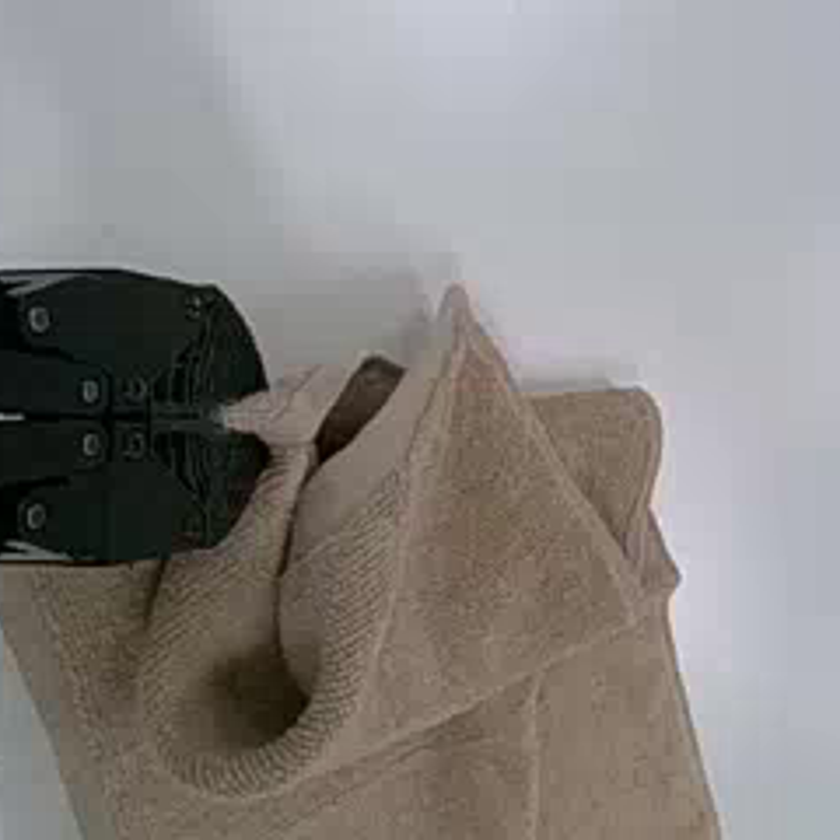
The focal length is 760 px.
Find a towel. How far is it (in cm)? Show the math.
Position in the image: (421, 642)
Edges: (10, 645), (662, 552)
Size in pixels = sqrt((662 - 10)^2 + (645 - 552)^2) = 659 px
Physical size: about 27.2 cm
Depth = focal length * physical size / size in pixels = 760 * 27.2 / 659 = 31.4 cm
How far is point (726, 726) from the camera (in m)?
0.448
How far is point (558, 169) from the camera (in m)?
0.326
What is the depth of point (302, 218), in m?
0.265
